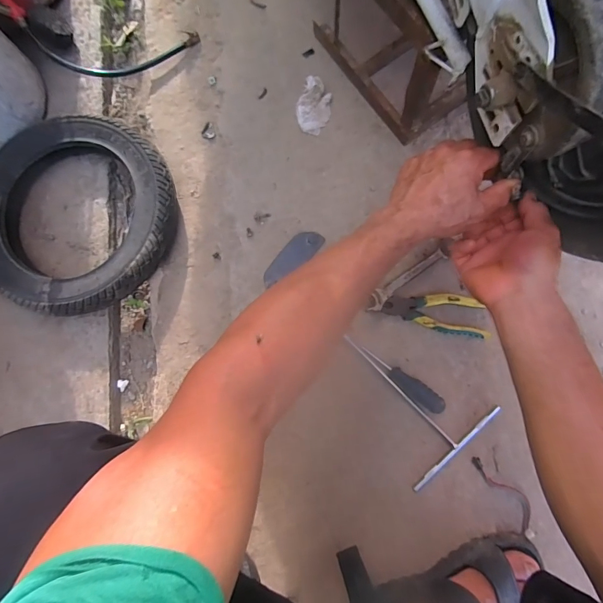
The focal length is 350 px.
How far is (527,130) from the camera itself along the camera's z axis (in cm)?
30.8

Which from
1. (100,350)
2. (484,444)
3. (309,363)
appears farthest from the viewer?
(100,350)

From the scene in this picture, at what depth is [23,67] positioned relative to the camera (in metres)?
0.64

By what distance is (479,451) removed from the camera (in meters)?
0.56

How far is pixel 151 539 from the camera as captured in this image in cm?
16.8

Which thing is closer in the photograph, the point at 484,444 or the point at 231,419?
the point at 231,419

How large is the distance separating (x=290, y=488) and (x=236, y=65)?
0.78m

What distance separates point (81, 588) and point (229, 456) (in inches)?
3.34

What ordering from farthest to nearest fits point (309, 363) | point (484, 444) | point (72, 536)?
point (484, 444) > point (309, 363) > point (72, 536)

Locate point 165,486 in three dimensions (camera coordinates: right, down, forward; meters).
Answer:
(-0.072, 0.098, 0.185)

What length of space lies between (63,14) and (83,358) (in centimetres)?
70.4

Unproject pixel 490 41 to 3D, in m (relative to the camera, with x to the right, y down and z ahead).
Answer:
(0.161, -0.221, 0.300)

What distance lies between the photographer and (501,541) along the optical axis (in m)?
0.55

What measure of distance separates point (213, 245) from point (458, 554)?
2.121 feet

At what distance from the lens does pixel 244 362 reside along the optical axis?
257mm

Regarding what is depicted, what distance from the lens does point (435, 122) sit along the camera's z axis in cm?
63.5

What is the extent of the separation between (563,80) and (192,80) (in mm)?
650

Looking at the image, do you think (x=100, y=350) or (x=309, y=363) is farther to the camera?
(x=100, y=350)

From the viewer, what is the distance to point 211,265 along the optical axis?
647mm

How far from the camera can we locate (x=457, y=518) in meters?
0.56

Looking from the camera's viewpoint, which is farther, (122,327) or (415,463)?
(122,327)

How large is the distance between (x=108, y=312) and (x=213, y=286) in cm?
20.4

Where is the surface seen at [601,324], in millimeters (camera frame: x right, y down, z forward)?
(488, 38, 570)
